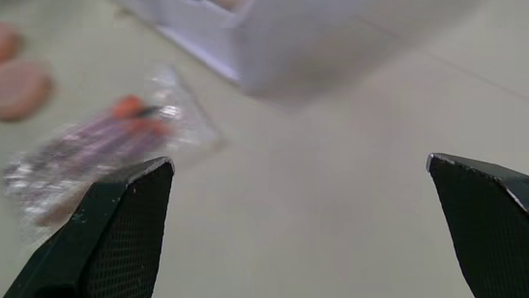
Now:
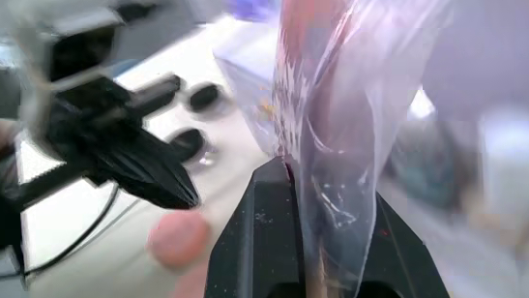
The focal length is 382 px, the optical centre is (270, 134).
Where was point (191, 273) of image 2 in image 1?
[0, 71]
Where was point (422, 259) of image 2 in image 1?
on the gripper
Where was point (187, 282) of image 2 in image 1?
out of view
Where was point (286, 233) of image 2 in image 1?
on the gripper
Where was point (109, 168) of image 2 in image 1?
out of view
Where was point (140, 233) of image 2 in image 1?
out of view
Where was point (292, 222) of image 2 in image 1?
on the gripper
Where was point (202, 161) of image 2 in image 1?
out of view
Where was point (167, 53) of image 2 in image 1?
out of view
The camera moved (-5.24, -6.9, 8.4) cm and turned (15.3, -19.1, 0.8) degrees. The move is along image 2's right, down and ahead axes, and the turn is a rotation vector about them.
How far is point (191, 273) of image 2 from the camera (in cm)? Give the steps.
Same point in image 1: (0, 71)
Lens distortion: too large to triangulate
Depth by eye ≈ 31.2 cm
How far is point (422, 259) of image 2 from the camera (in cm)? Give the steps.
Same point in image 1: it moves with the camera, so can't triangulate
Depth by eye ≈ 6.3 cm
